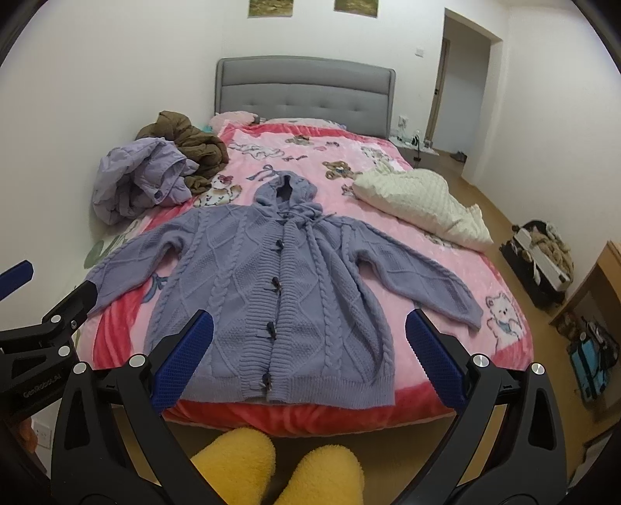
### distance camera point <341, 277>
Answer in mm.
524 mm.

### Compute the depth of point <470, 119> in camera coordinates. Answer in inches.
117.0 in.

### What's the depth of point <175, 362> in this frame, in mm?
71 mm.

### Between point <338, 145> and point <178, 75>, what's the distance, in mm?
1129 mm.

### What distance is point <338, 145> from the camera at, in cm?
138.4 cm.

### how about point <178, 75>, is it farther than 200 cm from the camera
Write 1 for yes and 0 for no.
0

